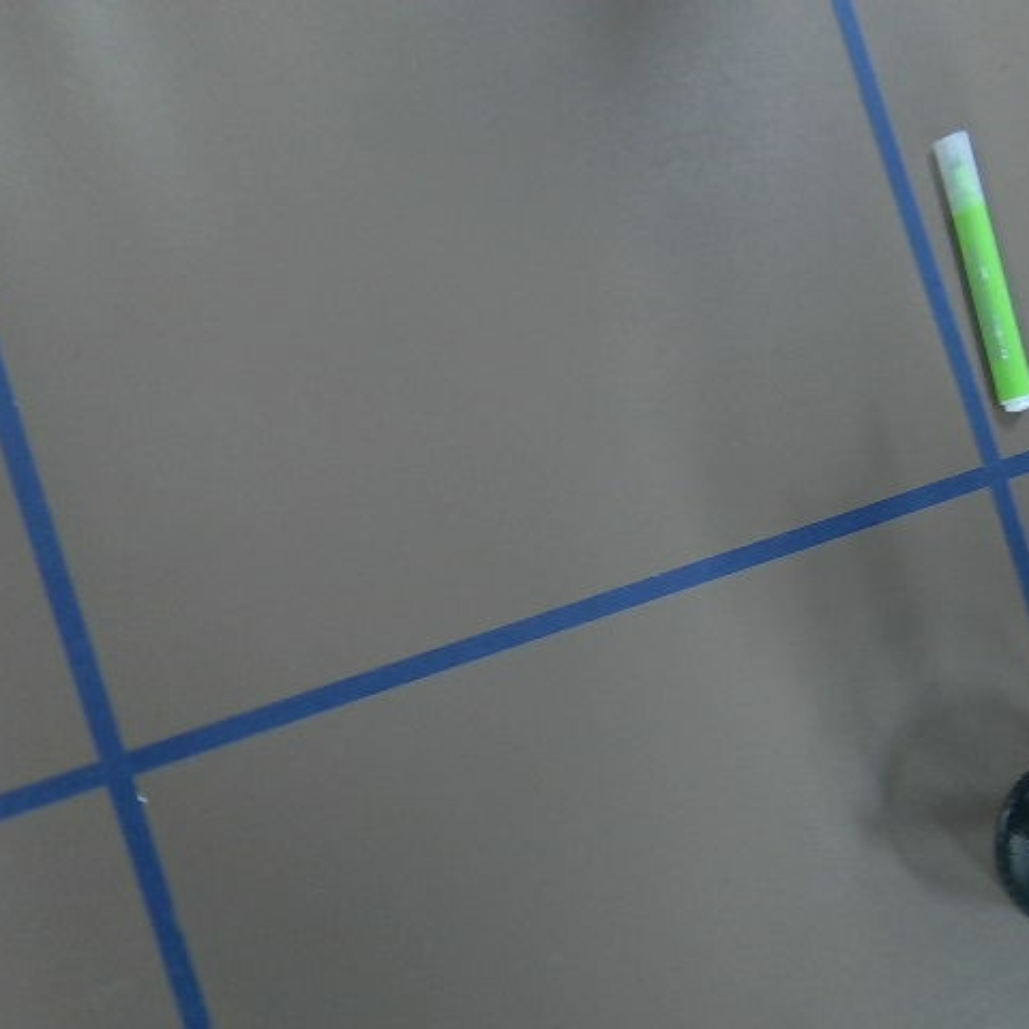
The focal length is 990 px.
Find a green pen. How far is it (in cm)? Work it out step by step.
Position in the image: (1010, 374)
Edges: (950, 136), (1019, 410)
Span in the image = √((1019 − 950)² + (410 − 136)²) = 283 px
Actual span ≈ 13.5 cm
Depth = focal length × actual span / span in the image = 990 × 13.5 / 283 = 47.2 cm
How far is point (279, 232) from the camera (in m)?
0.414
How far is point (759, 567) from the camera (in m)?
0.448
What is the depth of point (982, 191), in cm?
48.1
